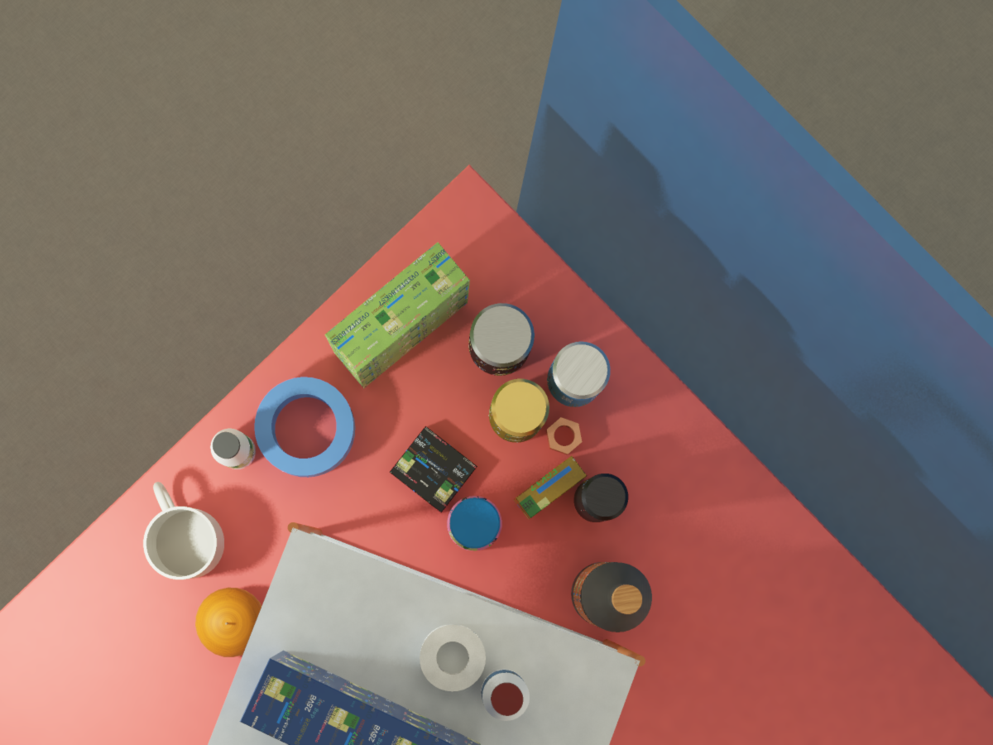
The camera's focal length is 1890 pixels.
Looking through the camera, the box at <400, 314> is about two hundred eight centimetres away.
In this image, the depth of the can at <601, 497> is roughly two hundred twelve centimetres.
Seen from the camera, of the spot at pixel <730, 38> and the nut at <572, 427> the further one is the spot at pixel <730, 38>.
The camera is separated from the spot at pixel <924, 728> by two hundred twenty-four centimetres.
